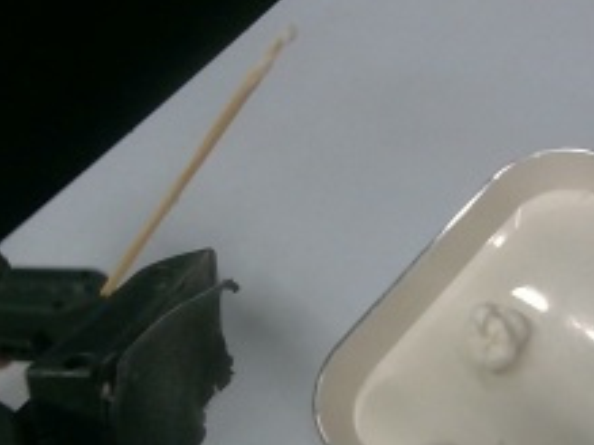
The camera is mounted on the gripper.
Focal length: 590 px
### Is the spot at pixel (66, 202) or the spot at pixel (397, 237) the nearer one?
the spot at pixel (397, 237)

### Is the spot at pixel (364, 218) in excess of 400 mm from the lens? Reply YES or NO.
NO

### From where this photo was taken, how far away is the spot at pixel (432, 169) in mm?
287 mm

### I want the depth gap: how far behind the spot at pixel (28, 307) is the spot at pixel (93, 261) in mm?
219 mm

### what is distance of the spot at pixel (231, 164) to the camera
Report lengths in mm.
383 mm

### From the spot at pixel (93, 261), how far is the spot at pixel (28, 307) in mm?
226 mm

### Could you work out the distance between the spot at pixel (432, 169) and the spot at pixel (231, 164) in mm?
144 mm

